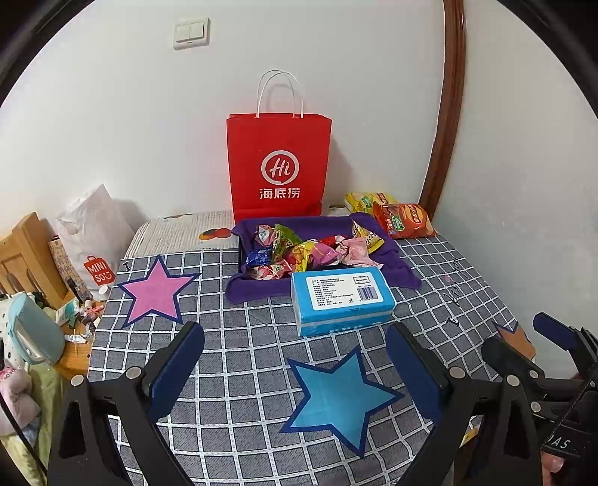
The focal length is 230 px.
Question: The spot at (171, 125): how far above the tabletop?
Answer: ~26.6 centimeters

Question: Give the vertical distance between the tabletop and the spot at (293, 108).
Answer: ~28.6 centimeters

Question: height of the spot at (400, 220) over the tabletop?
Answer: ~4.7 centimeters

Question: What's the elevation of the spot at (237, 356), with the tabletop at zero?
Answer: ~0.0 centimeters

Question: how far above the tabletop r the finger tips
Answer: ~19.9 centimeters

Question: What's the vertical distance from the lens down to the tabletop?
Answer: ~30.9 centimeters

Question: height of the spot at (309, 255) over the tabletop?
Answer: ~5.5 centimeters

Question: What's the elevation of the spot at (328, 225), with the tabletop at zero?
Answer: ~2.0 centimeters

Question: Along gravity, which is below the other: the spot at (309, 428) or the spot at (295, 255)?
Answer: the spot at (309, 428)

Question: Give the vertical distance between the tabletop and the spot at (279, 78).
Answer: ~37.0 centimeters

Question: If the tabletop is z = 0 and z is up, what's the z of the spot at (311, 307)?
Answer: ~5.2 centimeters

